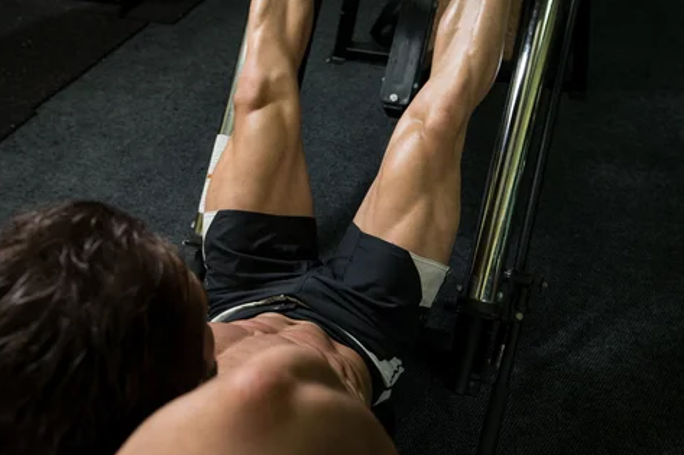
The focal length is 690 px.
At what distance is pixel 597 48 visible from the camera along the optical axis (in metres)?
2.29

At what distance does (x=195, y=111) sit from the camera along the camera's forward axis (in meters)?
2.06

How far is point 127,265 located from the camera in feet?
1.59

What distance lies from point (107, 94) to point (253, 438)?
1.92 m

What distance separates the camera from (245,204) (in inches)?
45.1

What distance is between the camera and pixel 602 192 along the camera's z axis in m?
1.70

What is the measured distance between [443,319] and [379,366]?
41 centimetres

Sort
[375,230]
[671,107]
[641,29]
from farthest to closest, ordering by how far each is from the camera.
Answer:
[641,29] → [671,107] → [375,230]

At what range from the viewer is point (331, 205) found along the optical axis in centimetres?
171

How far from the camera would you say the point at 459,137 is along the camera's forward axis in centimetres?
116

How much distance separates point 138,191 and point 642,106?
1.43 m

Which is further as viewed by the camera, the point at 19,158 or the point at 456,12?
the point at 19,158

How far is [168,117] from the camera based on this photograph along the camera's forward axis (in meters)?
2.04

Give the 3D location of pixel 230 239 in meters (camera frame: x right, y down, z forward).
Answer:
(-0.18, 0.02, 1.14)

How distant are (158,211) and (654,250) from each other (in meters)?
1.16

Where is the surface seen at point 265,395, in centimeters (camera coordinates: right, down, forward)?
(-5, 11, 45)

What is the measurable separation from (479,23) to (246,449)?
37.5 inches

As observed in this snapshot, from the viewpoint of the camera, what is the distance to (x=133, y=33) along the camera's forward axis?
8.03 ft

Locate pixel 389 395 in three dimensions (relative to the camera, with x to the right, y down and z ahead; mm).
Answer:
(75, 265, 1089)

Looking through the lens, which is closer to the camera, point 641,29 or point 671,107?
point 671,107

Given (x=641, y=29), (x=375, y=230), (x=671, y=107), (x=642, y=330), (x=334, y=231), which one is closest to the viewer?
(x=375, y=230)

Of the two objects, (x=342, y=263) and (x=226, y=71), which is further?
(x=226, y=71)

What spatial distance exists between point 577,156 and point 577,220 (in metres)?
0.26
